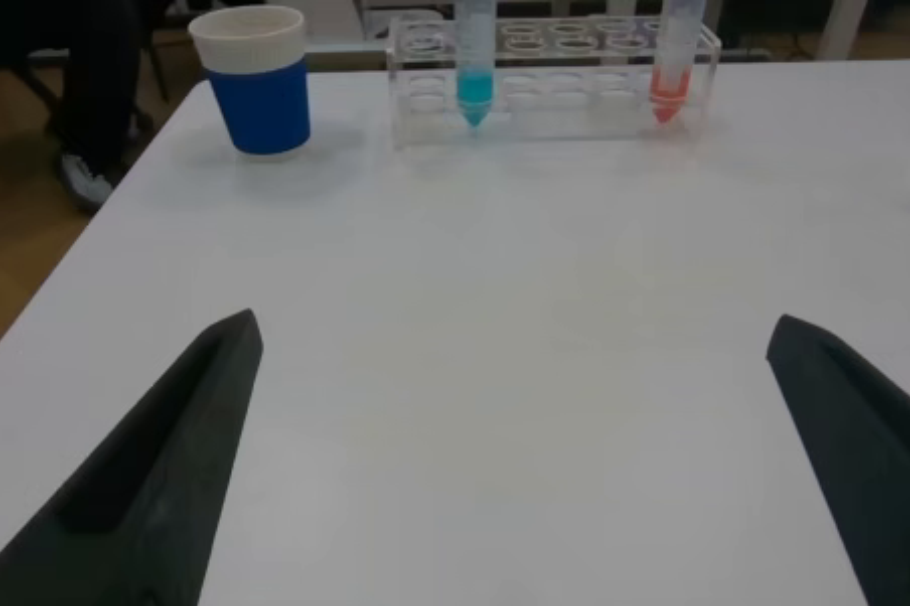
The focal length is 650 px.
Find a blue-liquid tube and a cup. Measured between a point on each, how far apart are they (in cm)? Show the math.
Blue-liquid tube: pixel (478, 79), depth ≈ 46.9 cm
Cup: pixel (248, 39), depth ≈ 41.3 cm
Offset in the image plane ≈ 14.8 cm
Depth offset = 46.9 − 41.3 = 5.6 cm
Straight-line distance = √(offset in the image plane² + depth offset²) = √(14.8² + 5.6²) = 15.8 cm
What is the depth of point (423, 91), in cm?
53.2
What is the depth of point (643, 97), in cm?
51.6
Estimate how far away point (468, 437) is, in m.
0.290
